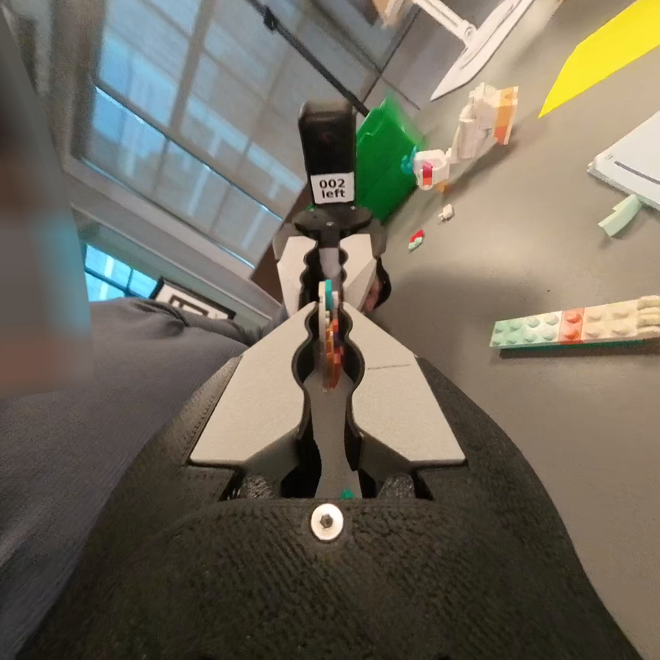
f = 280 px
distance the surface at x=136, y=352 to the disc at x=330, y=342: 26cm.
true distance the surface at x=128, y=34 to the surface at x=648, y=418: 375cm.
dist the surface at x=132, y=113 to the surface at x=189, y=316: 344cm.
